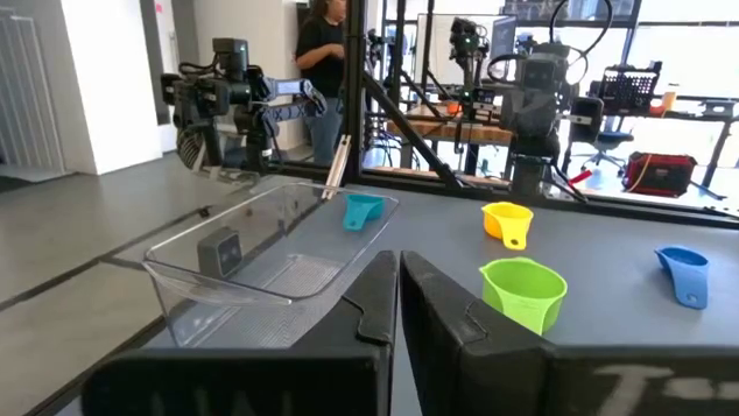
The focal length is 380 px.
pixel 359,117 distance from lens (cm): 85.1
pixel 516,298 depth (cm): 34.7
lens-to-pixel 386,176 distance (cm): 92.3
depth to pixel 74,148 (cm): 340.2
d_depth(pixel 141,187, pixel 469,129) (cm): 142.8
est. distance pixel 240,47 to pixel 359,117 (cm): 28.2
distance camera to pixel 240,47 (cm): 77.7
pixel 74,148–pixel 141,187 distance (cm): 82.2
